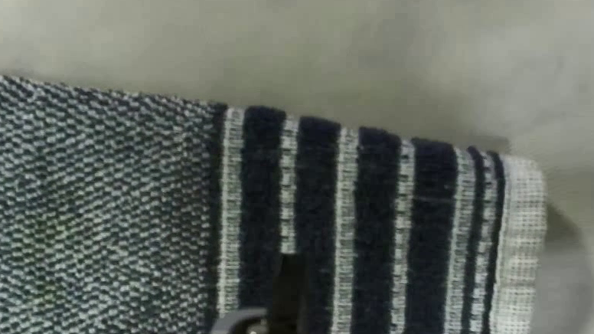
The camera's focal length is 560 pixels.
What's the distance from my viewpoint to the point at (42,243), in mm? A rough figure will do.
193 mm or so.
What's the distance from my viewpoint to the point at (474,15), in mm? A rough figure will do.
214 mm or so.
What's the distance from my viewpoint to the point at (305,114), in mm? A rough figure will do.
211 mm or so.
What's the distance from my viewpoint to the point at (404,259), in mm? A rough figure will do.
181 mm or so.
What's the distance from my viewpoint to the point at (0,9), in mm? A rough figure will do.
214 mm or so.
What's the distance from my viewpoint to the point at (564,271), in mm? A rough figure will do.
206 mm or so.
